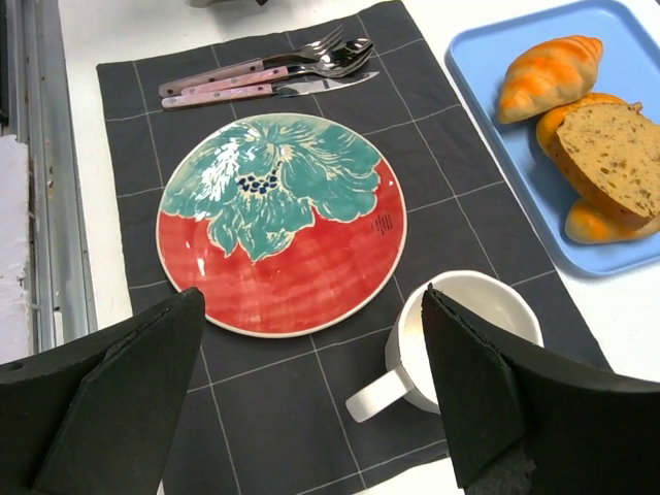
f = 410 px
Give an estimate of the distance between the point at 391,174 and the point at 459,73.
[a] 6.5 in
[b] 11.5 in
[a] 6.5 in
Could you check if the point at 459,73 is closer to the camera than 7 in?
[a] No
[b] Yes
[a] No
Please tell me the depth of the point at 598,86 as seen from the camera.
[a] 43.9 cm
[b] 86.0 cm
[a] 43.9 cm
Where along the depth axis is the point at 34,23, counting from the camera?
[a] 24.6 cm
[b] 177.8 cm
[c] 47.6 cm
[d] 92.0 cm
[c] 47.6 cm
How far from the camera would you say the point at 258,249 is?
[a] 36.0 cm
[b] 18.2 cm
[a] 36.0 cm
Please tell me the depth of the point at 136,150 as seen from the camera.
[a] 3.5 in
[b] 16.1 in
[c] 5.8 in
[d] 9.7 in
[b] 16.1 in
